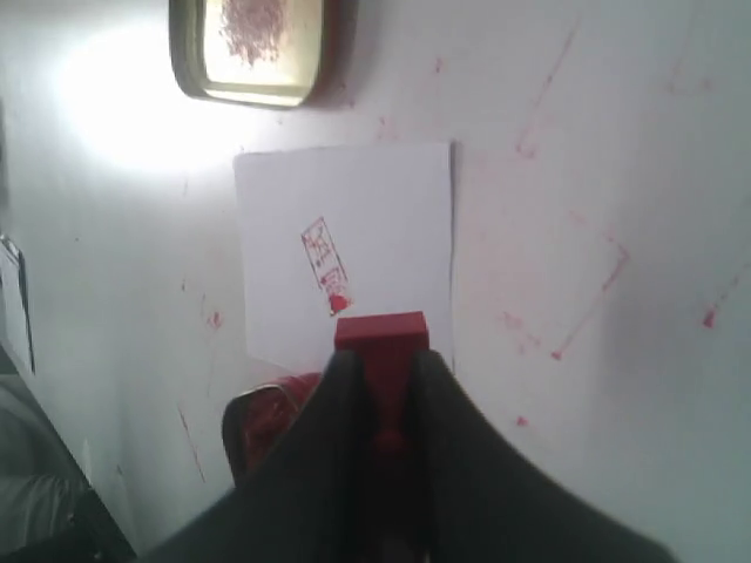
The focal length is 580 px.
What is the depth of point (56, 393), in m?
0.575
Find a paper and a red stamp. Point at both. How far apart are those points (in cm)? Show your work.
Paper: pixel (345, 228), depth: about 22.4 cm
Red stamp: pixel (324, 260), depth: about 23.7 cm
Offset in the image plane: about 1.6 cm
Depth offset = 23.7 - 22.4 = 1.3 cm
Distance = sqrt(offset in the image plane^2 + depth offset^2) = sqrt(1.6^2 + 1.3^2) = 2.1 cm
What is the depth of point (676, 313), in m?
0.136
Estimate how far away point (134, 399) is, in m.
0.418
